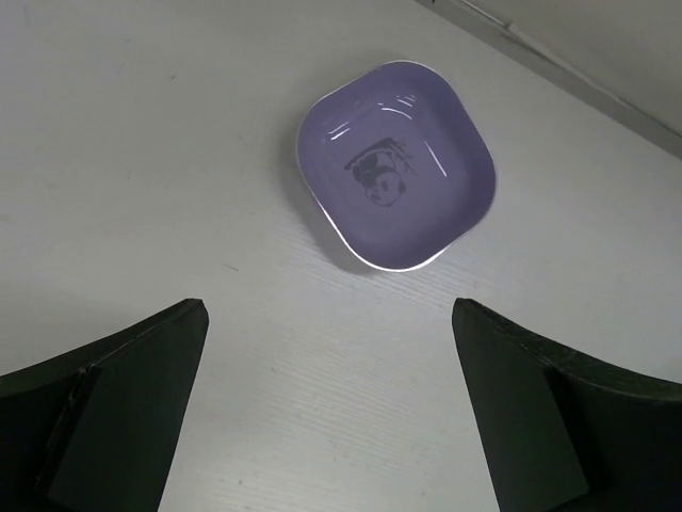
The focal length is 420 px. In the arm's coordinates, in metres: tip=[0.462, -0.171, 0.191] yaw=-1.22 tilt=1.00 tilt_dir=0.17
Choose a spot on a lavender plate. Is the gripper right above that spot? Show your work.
Lavender plate: pixel (396, 162)
Where the gripper would land: (275, 303)
Gap right in the image ≈ 0.098 m
Gap up in the image ≈ 0.114 m
Image right, in the arm's axes = (cos(yaw), sin(yaw)) = (cos(-1.22), sin(-1.22)) = (0.344, -0.939)
Image up, in the arm's axes = (-sin(yaw), cos(yaw)) = (0.939, 0.344)
Move = gap right × image right + gap up × image up = 0.098 × (0.344, -0.939) + 0.114 × (0.939, 0.344) = (0.141, -0.053) m
Target = tip + move = (0.462, -0.171) + (0.141, -0.053) = (0.603, -0.224) m
Length of the move = √(0.141² + (-0.053)²) = 0.151 m
Lined up (within 0.02 m)? 0.151 ≥ 0.02, so no
